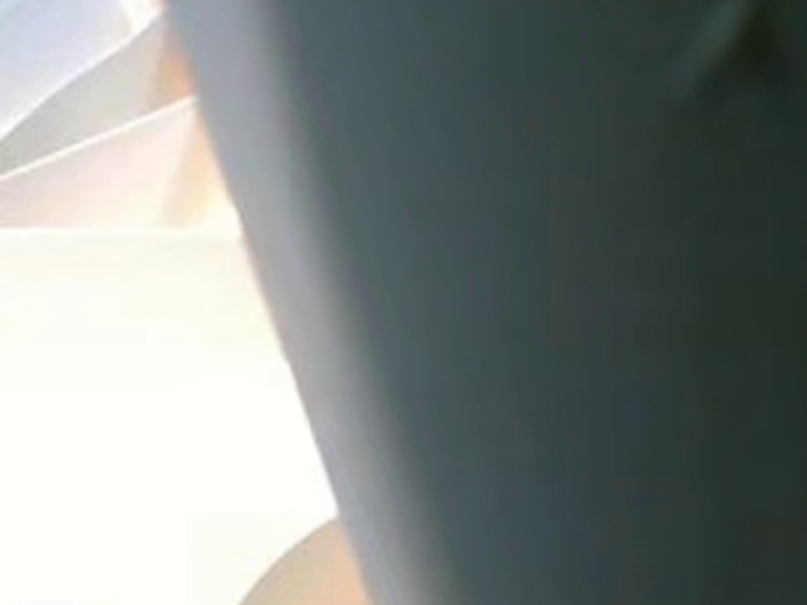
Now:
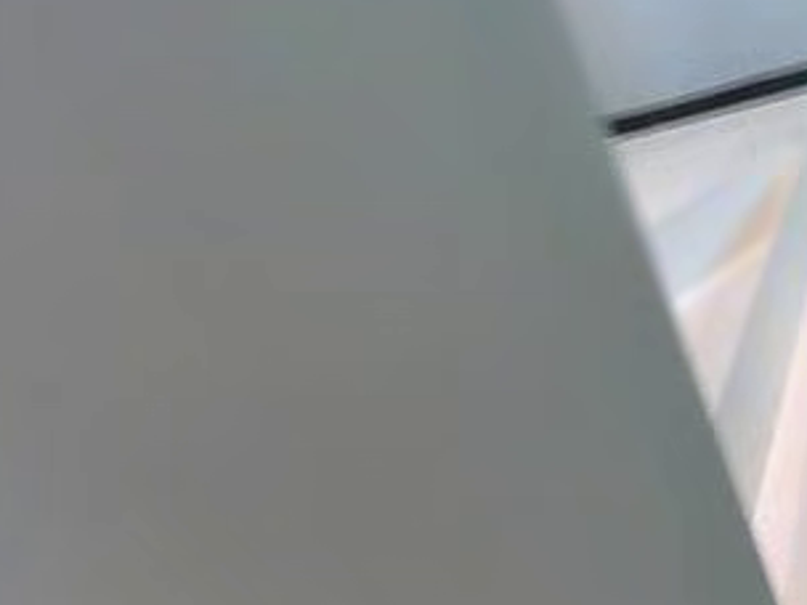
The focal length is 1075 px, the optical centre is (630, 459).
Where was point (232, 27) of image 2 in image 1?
out of view
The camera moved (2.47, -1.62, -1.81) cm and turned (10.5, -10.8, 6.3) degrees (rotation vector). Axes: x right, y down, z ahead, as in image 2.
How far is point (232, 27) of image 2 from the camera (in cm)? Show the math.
Same point in image 1: out of view, so can't triangulate
Depth ≈ 5.3 cm
